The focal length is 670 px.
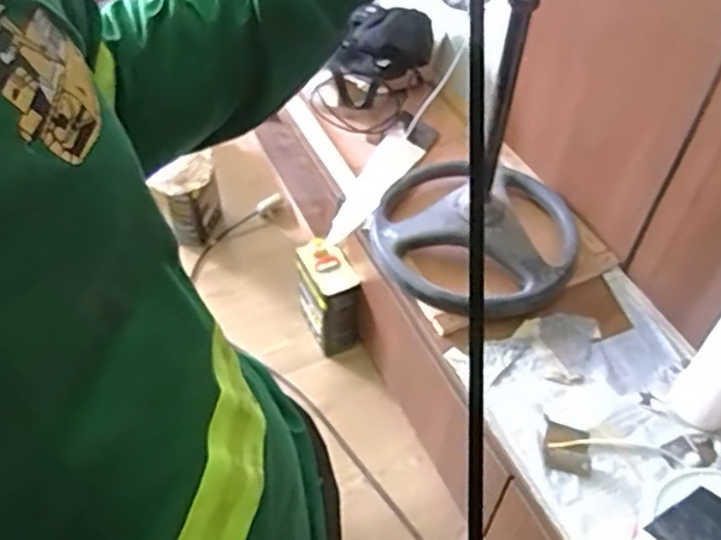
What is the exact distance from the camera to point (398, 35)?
146.9 cm

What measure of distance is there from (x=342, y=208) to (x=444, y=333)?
1.178ft

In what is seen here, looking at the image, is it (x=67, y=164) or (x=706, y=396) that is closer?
(x=67, y=164)

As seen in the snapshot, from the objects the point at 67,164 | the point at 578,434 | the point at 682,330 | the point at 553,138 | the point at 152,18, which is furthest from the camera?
the point at 553,138

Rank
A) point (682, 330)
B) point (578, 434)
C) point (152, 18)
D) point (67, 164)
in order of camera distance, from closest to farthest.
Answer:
point (67, 164), point (152, 18), point (578, 434), point (682, 330)

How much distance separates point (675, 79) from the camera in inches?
40.46

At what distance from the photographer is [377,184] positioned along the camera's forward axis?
1450mm

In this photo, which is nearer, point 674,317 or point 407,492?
point 674,317

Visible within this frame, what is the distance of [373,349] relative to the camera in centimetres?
154.3

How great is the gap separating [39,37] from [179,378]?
15.6 centimetres

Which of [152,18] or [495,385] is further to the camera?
[495,385]

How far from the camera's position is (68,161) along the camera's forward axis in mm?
260

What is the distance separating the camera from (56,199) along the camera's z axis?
0.827 feet

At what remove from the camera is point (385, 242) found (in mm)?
1284

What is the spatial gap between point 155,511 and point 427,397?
44.65 inches

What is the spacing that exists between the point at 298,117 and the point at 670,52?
2.642 feet

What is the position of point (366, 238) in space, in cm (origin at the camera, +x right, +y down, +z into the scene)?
(1.1, -6.2, 134.2)

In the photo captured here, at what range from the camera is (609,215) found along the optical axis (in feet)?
4.210

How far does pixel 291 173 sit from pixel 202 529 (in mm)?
1679

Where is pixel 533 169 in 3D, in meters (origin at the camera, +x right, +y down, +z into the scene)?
(0.361, -0.210, 1.404)

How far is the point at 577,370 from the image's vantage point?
1.160 m

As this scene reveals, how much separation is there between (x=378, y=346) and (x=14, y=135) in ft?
4.275

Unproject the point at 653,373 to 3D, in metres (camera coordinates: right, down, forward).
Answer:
(0.500, 0.177, 1.149)
